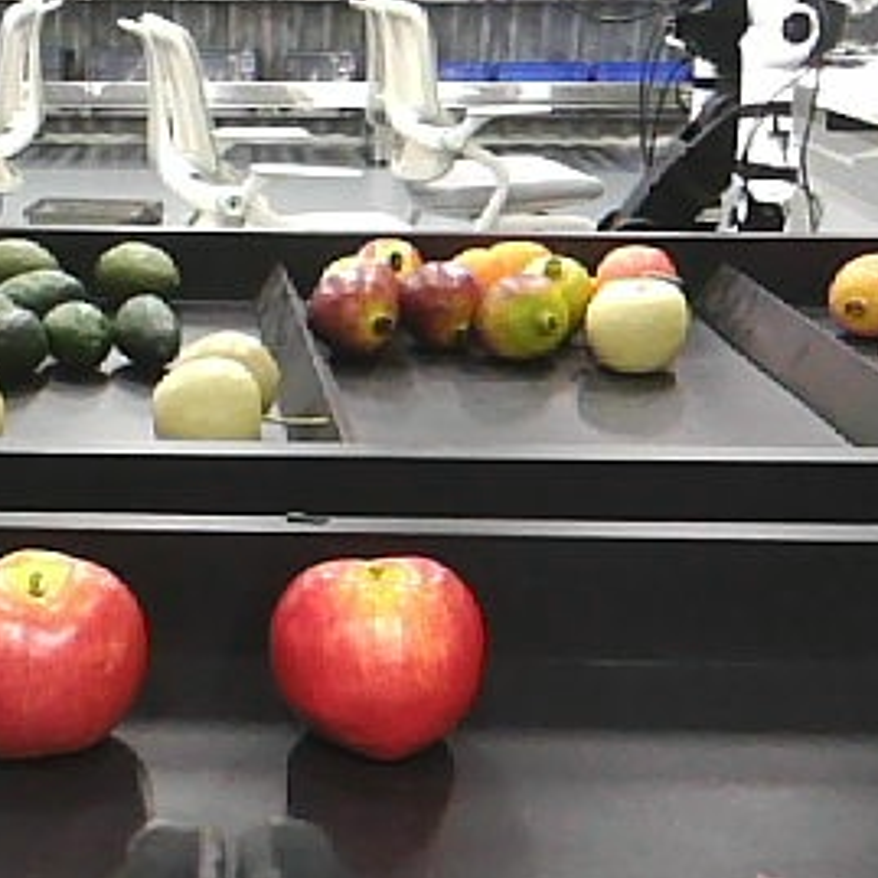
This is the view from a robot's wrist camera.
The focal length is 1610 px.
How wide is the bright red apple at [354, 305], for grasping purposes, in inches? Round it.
3 in
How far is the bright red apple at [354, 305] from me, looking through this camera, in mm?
1353 mm
